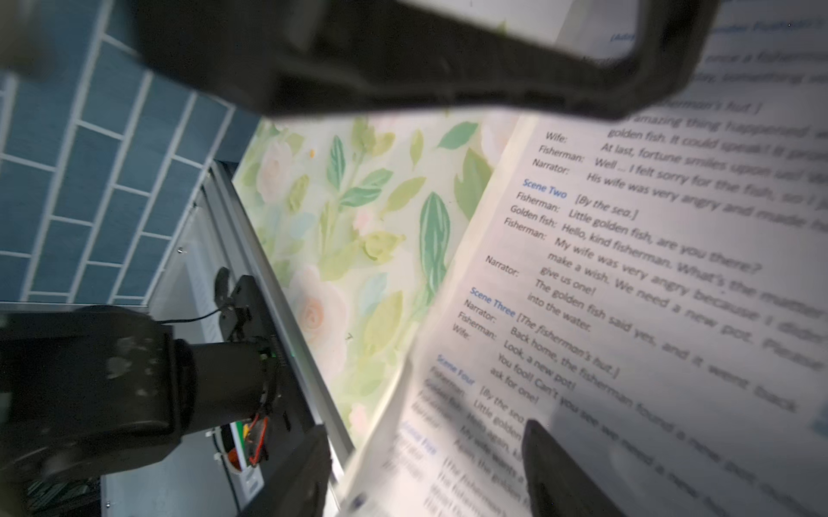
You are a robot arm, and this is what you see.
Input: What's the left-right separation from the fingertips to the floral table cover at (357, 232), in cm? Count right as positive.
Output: -4.5
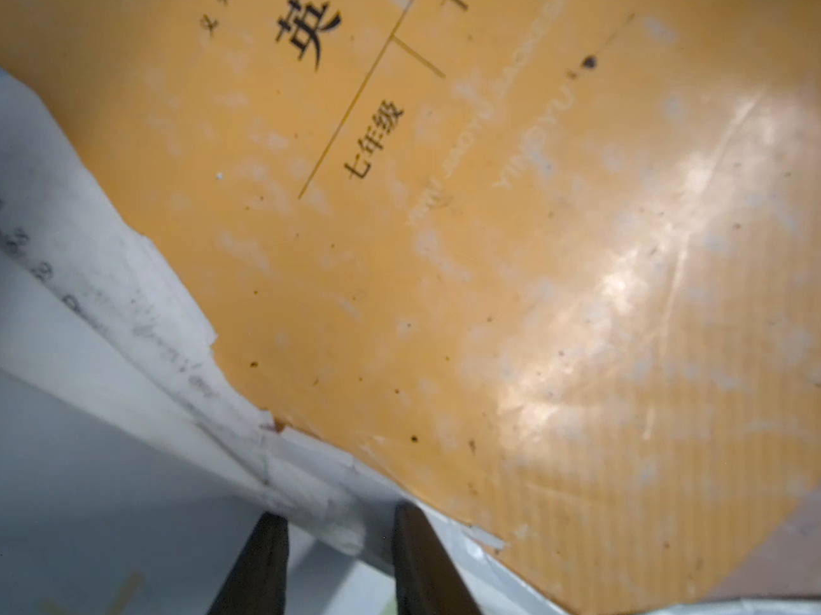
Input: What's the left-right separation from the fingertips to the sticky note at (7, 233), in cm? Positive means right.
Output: -6.4
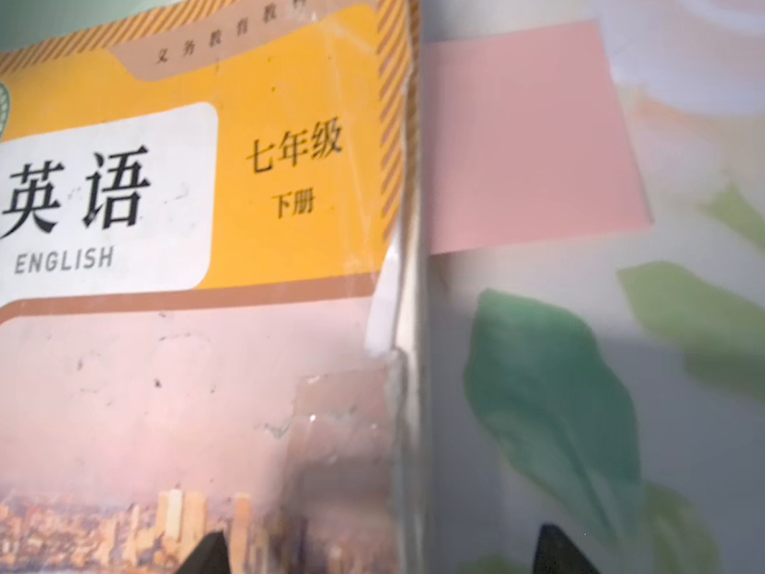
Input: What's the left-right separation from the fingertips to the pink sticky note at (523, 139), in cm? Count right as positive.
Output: 3.8
